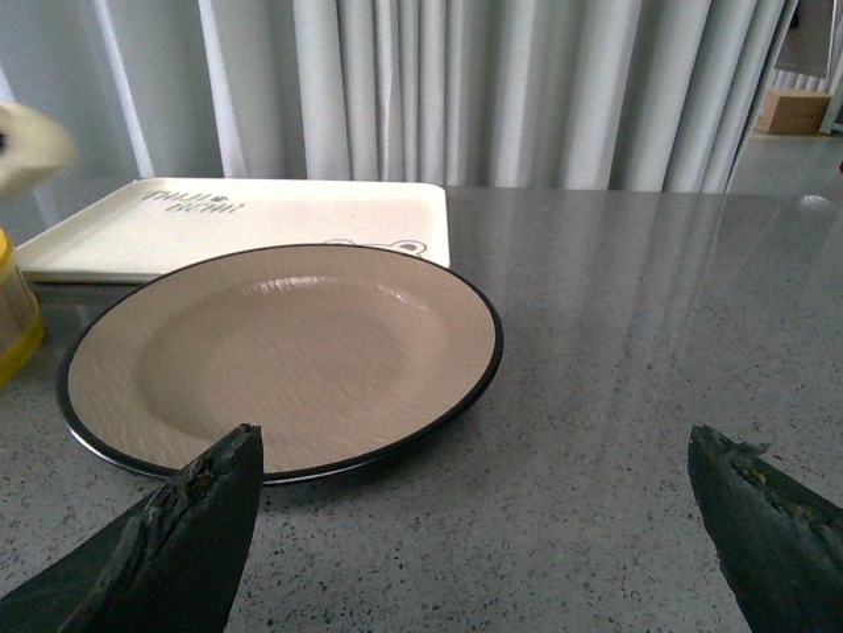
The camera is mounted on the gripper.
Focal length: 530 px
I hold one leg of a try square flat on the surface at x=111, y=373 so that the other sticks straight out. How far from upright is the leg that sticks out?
Around 23°

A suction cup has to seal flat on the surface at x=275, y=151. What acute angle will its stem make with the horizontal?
Around 5°

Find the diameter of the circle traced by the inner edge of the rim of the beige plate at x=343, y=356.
Around 0.198 m

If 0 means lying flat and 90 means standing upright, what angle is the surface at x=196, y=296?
Around 32°

